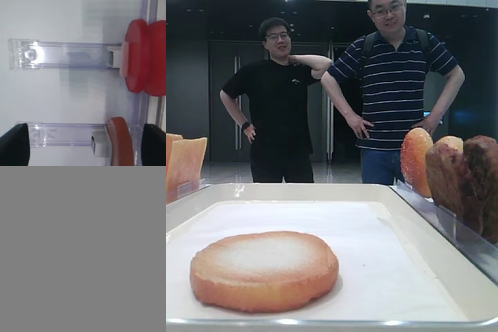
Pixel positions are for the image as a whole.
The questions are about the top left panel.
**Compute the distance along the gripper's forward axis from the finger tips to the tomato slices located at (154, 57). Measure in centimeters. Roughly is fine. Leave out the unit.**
10

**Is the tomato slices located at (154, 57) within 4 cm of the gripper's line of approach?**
no

